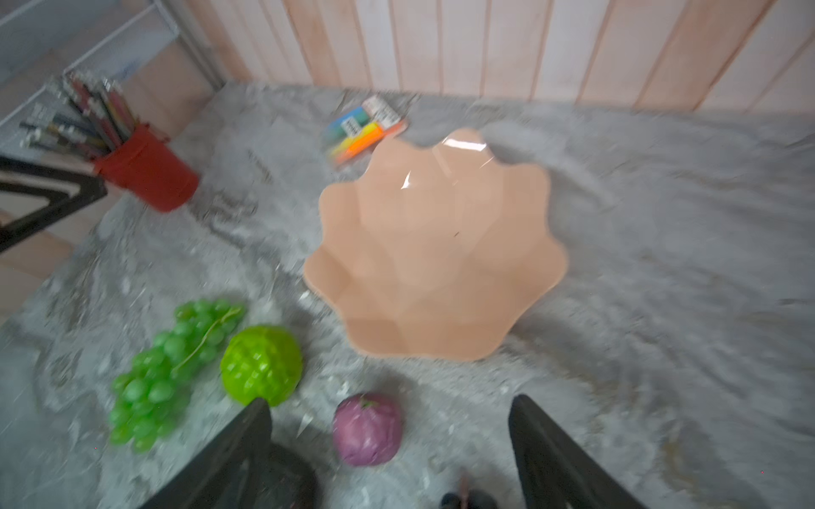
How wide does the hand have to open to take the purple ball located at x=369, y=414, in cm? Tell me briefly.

It's about 5.7 centimeters across.

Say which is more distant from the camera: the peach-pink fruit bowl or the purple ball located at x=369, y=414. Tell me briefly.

The peach-pink fruit bowl is further.

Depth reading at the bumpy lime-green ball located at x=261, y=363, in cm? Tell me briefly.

Maybe 25.8 centimeters.

